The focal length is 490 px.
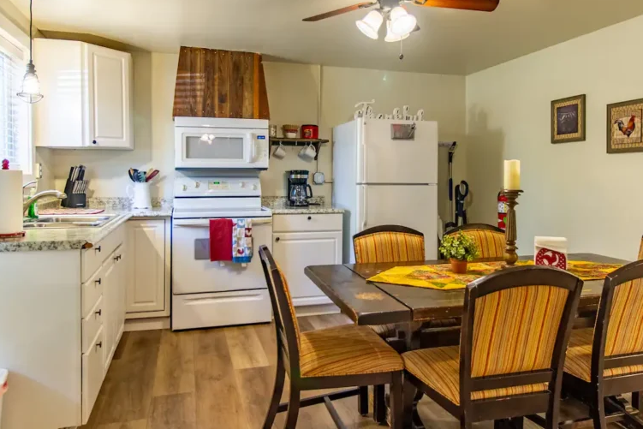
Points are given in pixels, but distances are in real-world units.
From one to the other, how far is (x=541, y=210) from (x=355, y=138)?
1.64 metres

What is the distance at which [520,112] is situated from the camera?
4159 millimetres

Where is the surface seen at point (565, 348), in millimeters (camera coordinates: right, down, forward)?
(870, 475, 1721)

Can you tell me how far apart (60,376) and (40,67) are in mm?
2428

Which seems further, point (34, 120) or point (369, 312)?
point (34, 120)

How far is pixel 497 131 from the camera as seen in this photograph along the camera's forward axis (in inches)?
176

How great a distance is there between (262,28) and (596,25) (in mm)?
2310

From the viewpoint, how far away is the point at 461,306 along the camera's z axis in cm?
174

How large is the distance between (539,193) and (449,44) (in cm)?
142

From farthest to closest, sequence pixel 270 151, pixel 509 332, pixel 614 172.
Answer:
1. pixel 270 151
2. pixel 614 172
3. pixel 509 332

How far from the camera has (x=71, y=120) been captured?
3.65 metres

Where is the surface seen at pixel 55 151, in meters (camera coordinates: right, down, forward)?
(-2.16, -0.52, 4.05)

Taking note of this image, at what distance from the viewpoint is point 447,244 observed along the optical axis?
2299 mm

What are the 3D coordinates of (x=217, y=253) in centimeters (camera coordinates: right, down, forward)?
(-78, 29, 373)

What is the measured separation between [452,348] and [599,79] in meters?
2.46

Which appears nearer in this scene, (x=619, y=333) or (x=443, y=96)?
(x=619, y=333)

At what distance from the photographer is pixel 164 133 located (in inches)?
168

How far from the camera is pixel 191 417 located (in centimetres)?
250

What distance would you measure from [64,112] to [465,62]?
3.33m

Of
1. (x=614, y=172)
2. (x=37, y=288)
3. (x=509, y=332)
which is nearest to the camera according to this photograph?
(x=509, y=332)

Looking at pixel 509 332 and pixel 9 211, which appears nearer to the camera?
pixel 509 332

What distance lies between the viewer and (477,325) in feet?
5.20

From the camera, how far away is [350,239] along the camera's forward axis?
4195 mm
